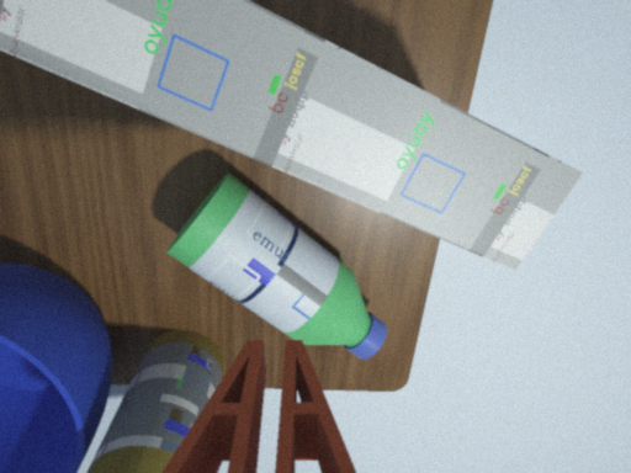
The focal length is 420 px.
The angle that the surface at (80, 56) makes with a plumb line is 90 deg.
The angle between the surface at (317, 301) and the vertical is 69 deg.
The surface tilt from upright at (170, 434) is 0 deg.
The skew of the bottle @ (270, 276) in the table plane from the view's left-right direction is 42 deg.
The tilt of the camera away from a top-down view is 23 deg.
